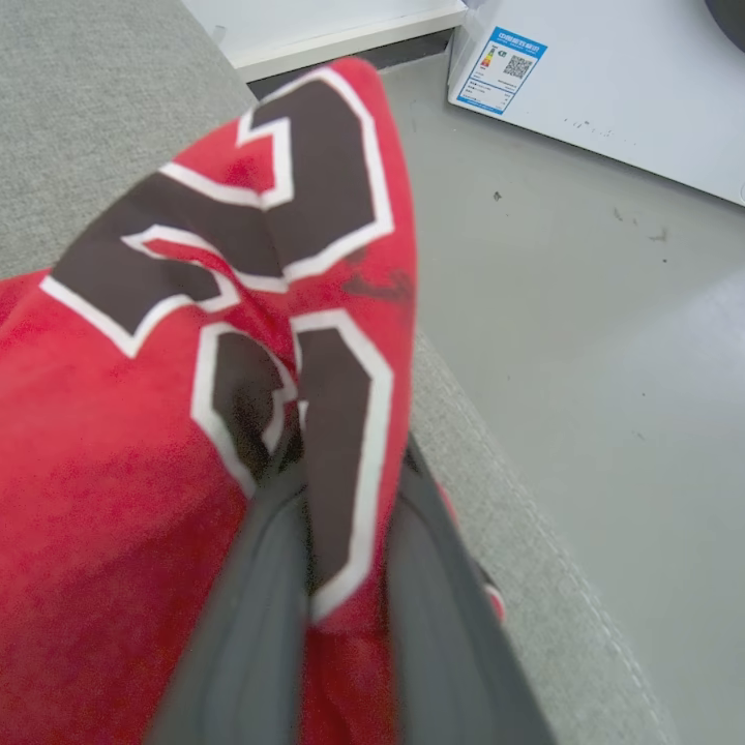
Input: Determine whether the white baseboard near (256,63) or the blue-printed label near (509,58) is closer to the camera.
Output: white baseboard
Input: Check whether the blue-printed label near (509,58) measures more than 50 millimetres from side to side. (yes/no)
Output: Yes.
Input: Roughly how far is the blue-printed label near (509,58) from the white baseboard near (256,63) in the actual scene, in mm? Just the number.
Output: 356
